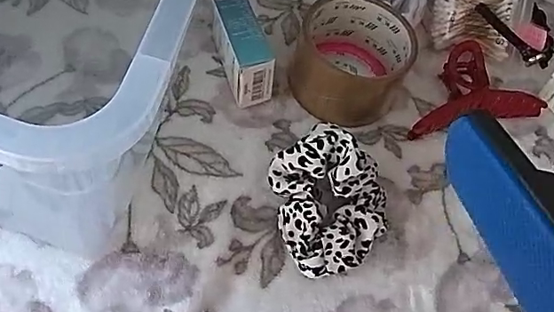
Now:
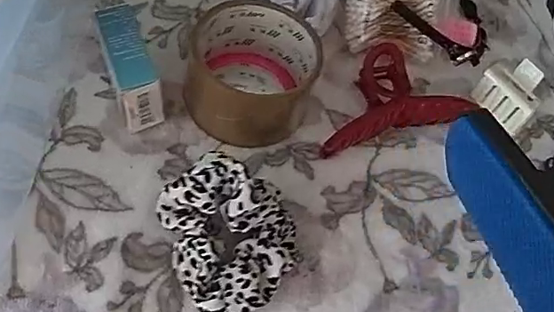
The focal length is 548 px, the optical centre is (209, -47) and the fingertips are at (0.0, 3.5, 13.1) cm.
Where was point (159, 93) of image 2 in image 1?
[272, 72]
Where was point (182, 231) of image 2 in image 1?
[290, 195]
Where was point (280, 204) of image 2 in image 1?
[376, 176]
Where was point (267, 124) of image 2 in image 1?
[361, 107]
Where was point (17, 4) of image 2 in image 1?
out of view
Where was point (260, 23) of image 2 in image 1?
[360, 16]
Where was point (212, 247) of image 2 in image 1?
[317, 209]
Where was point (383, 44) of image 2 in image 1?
[467, 41]
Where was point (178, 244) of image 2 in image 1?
[284, 207]
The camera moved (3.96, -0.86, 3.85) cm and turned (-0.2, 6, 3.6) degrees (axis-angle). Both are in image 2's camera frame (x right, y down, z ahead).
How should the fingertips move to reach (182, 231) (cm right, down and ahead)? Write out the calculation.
In image 1: (290, 195)
Lens distortion: too large to triangulate
Estimated depth ≈ 26.9 cm
Right of the camera ≈ -1.5 cm
Down from the camera ≈ 15.0 cm
Offset = (right, down, depth) - fingertips = (-1.5, 15.0, 26.9) - (0.0, 3.5, 13.1) = (-1.5, 11.5, 13.8) cm
Between the fingers? no
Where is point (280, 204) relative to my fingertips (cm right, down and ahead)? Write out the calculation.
In image 1: (376, 176)
Lens distortion: too large to triangulate
Estimated depth ≈ 28.0 cm
Right of the camera ≈ 4.0 cm
Down from the camera ≈ 14.0 cm
Offset = (right, down, depth) - fingertips = (4.0, 14.0, 28.0) - (0.0, 3.5, 13.1) = (4.0, 10.5, 14.9) cm
Between the fingers? no
